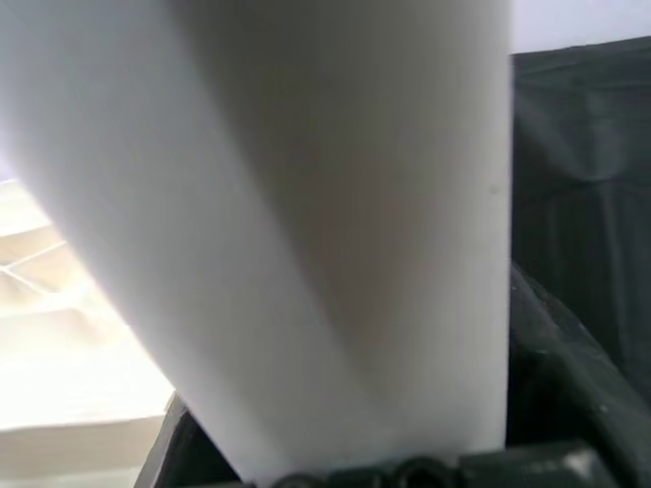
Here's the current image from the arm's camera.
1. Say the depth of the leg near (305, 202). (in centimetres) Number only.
5.0
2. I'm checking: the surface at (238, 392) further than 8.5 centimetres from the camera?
No.
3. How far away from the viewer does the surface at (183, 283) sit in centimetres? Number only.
5.7
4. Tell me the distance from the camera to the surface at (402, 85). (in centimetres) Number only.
4.7
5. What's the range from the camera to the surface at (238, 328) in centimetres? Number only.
5.9
